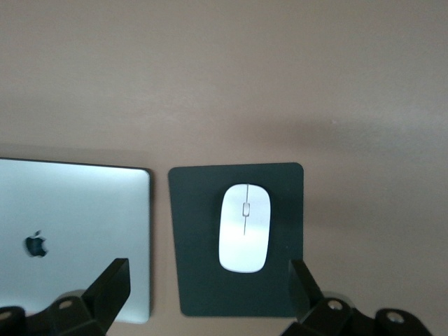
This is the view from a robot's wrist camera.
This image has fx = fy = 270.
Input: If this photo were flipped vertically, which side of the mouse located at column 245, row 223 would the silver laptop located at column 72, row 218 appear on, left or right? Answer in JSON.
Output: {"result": "left"}
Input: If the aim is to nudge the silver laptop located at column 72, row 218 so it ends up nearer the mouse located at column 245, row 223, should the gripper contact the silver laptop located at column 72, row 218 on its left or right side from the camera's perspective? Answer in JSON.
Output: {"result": "left"}
